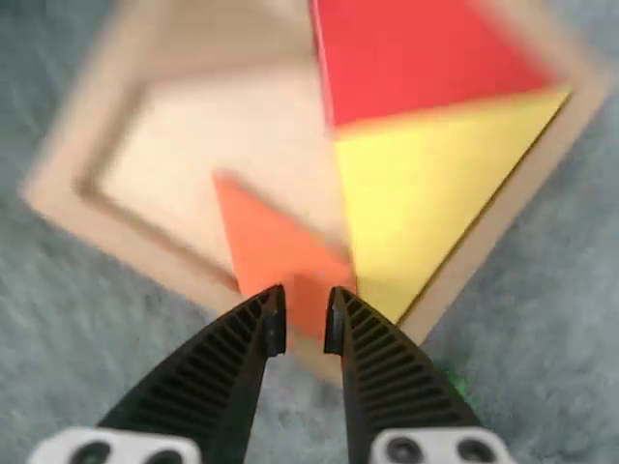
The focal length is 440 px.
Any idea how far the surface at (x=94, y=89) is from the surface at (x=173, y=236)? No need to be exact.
Around 4 cm.

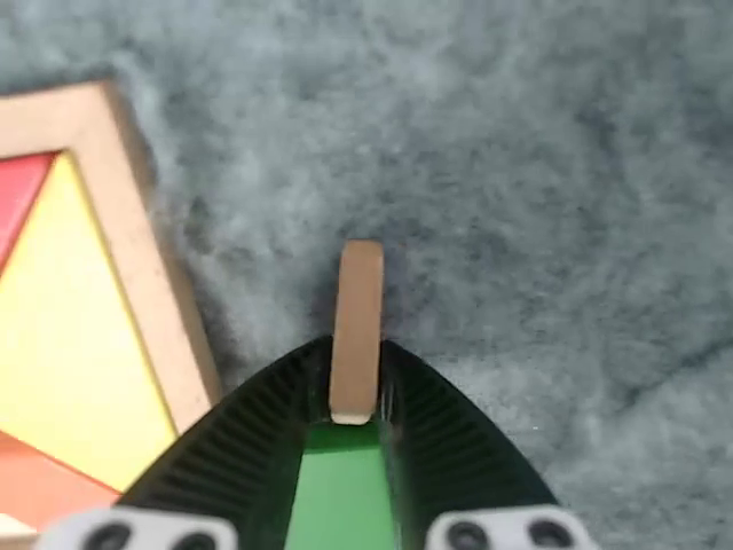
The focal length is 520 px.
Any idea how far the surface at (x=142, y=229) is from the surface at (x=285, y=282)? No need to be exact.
Around 3 cm.

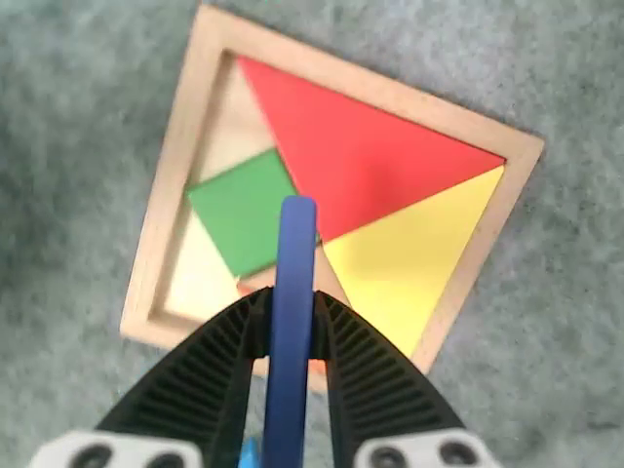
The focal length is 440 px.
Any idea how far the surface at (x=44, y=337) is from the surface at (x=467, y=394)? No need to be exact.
Around 17 cm.

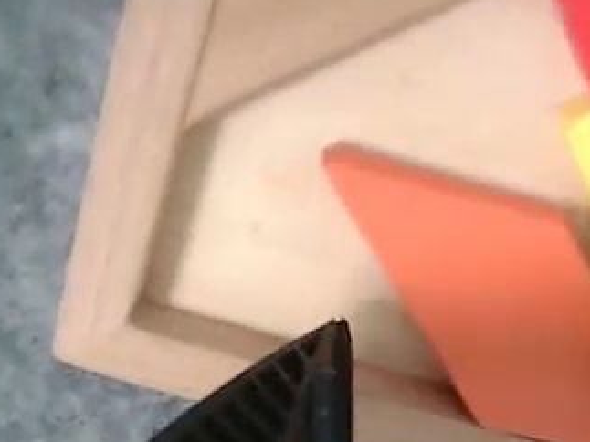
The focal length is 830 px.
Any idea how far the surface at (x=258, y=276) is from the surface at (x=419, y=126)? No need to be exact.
Around 3 cm.

